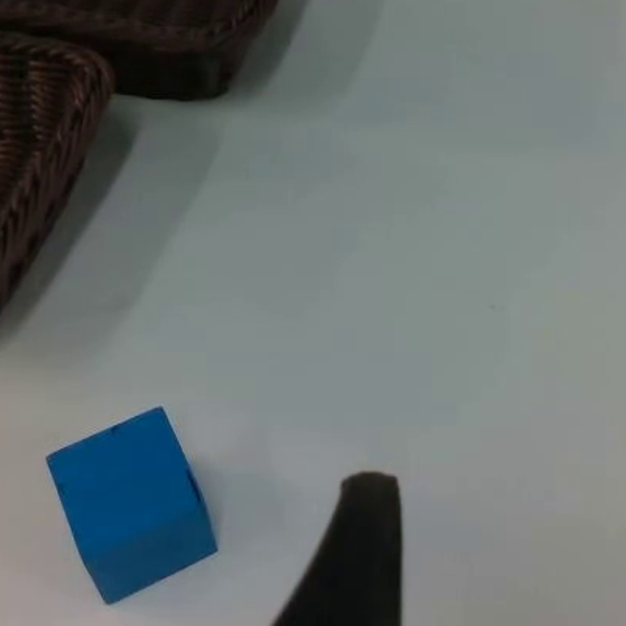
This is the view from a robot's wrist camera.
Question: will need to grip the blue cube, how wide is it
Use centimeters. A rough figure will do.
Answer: about 5 centimetres

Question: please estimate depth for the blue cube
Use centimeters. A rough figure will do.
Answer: about 37 centimetres

